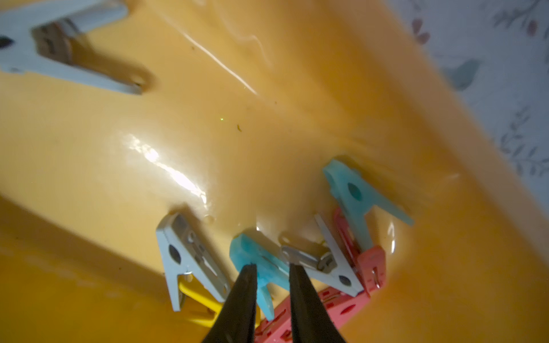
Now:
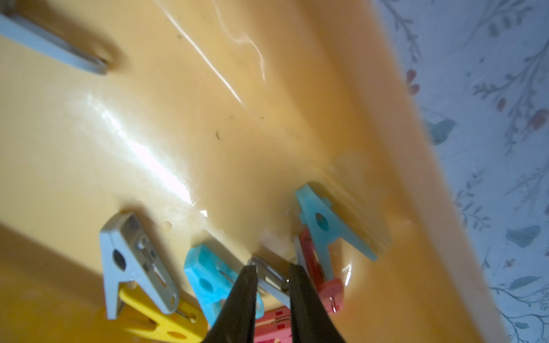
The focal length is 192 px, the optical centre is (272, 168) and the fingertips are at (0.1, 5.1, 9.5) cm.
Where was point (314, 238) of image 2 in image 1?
[349, 210]
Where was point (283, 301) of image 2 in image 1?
[324, 281]
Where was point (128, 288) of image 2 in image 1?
[186, 281]
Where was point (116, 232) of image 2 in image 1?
[168, 229]
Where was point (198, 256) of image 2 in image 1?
[240, 245]
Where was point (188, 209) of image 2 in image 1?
[225, 203]
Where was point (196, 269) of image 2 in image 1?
[241, 258]
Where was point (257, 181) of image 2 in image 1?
[283, 163]
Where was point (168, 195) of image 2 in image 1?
[206, 193]
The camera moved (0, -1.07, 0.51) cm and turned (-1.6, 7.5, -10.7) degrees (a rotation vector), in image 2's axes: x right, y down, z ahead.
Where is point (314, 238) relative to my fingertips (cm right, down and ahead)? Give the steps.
Match in image 1: (349, 210)
Lens distortion: small, but non-square pixels can throw off triangulation
Depth by eye ≈ 9.8 cm
Right of the camera ≈ 2.2 cm
Down from the camera ≈ 3.3 cm
Offset = (right, down, depth) - fingertips = (2.2, 3.3, 9.8) - (0.1, 5.1, 9.5) = (2.1, -1.8, 0.3) cm
Is that point where the fingertips would close? maybe
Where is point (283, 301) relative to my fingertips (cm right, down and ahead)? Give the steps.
Match in image 1: (324, 281)
Lens distortion: small
Corrected for the turn = (324, 281) rotated by (1.6, -7.5, 10.7) degrees = (277, 277)
Parallax in y = 277 - 301 = -24 px
Pixels from centre = 277 - 168 = 109 px
Depth = (focal length × move down - pixels from centre × move ahead) / parallax = (192 × (-1.07) - 109 × 0.51) / (-24) = (-205.44 - 55.59) / (-24) = -261.03 / (-24) = 10.9 cm
Right of the camera ≈ 0.6 cm
Down from the camera ≈ 7.1 cm
Offset = (right, down, depth) - fingertips = (0.6, 7.1, 10.9) - (0.1, 5.1, 9.5) = (0.5, 2.0, 1.4) cm
Is that point where the fingertips would close? no
